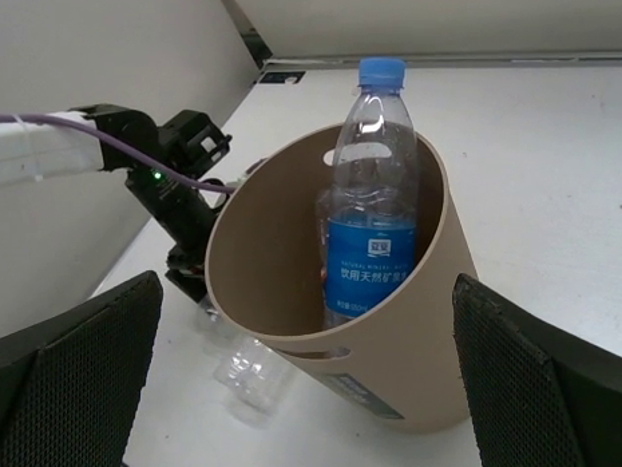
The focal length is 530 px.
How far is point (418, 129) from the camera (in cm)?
75.7
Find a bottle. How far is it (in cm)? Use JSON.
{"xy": [371, 230], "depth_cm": 35.6}
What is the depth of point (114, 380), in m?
0.117
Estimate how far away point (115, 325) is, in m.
0.118
